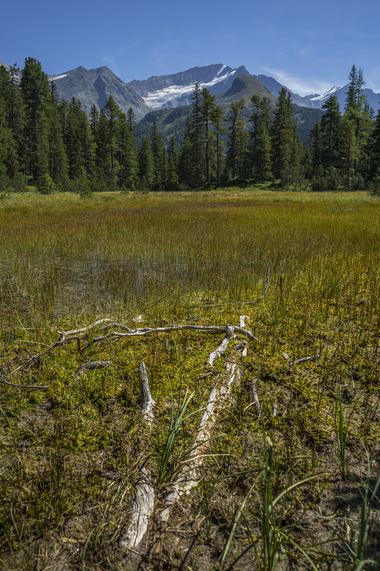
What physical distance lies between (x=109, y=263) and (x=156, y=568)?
587cm

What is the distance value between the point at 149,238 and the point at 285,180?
3730 cm

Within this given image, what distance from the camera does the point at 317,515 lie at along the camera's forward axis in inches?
58.6

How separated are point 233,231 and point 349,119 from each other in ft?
186

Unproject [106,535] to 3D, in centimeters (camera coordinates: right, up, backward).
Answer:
(-38, -113, -141)

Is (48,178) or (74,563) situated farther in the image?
(48,178)

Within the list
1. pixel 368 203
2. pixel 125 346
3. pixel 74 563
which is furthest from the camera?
pixel 368 203

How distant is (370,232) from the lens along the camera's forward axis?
8.41m

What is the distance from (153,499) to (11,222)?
11.6 metres

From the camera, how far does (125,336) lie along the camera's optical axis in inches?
137

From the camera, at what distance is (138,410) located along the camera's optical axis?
2.31 metres

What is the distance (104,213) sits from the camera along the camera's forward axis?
48.4 feet

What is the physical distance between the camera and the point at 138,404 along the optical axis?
2.39 metres

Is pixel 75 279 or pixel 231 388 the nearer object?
pixel 231 388

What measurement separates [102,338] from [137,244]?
200 inches

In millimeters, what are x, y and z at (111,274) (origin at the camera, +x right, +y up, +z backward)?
(-1405, 193, -5504)

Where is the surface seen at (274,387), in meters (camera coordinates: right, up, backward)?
(0.71, -0.86, -2.61)

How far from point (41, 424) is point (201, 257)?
4.86 m

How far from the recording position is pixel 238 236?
8273 millimetres

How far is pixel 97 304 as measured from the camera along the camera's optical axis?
4.36 metres

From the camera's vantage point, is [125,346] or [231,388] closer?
[231,388]

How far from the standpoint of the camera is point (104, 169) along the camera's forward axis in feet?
173

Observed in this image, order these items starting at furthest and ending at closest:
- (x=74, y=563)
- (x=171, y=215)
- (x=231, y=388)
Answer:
1. (x=171, y=215)
2. (x=231, y=388)
3. (x=74, y=563)
